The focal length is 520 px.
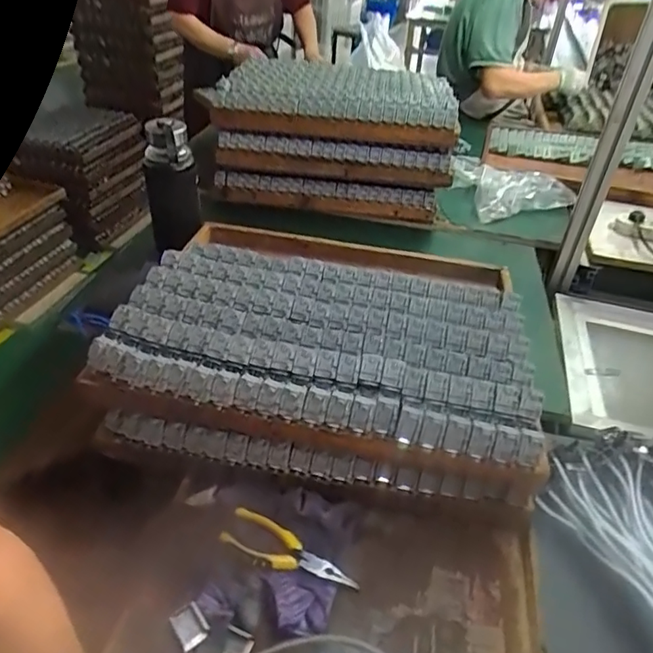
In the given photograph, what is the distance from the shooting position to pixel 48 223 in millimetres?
1986

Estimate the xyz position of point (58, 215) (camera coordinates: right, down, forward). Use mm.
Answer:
(-1058, -440, 2064)

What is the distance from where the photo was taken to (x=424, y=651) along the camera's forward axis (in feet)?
1.596

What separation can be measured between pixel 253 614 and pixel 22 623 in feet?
0.779

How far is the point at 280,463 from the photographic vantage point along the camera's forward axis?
571mm

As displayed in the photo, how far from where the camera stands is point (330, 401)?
52.7 centimetres

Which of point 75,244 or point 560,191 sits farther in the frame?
point 75,244

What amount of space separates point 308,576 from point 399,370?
22.8cm

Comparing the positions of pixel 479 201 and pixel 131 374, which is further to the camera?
pixel 479 201

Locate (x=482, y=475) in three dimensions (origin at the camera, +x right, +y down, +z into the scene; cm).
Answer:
(16.0, 15.2, 53.5)

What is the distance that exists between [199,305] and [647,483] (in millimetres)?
562

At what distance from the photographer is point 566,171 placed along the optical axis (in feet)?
4.773

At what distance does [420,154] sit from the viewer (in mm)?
1053

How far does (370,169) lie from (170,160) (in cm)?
42.7

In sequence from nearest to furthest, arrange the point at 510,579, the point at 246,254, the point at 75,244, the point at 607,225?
the point at 510,579 → the point at 246,254 → the point at 607,225 → the point at 75,244

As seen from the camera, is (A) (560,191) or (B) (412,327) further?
(A) (560,191)

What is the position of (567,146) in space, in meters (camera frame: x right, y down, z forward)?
(0.690, -0.515, 1.497)

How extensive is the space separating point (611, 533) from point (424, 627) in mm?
222

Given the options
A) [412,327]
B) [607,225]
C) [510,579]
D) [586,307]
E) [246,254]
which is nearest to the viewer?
[510,579]

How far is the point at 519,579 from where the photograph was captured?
21.44 inches

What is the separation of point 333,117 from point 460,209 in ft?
1.079

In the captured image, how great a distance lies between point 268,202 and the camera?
1.160 meters

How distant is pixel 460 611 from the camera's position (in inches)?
20.48
